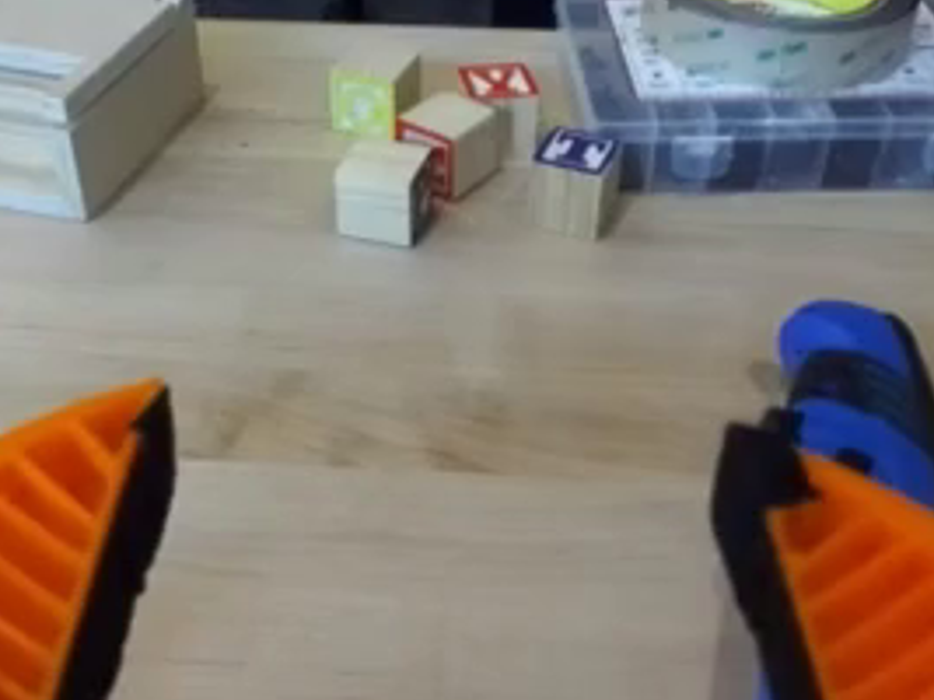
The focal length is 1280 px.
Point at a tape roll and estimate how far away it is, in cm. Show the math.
Position in the image: (778, 8)
Opposite edges: (645, 10), (914, 10)
Size in the image = 914 − 645 = 269 px
Physical size ≈ 10.9 cm
Distance from the camera = focal length × physical size ÷ size in the image = 1280 × 10.9 ÷ 269 = 51.9 cm
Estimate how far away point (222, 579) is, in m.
0.368
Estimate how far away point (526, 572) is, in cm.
37.1
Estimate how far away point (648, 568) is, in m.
0.373
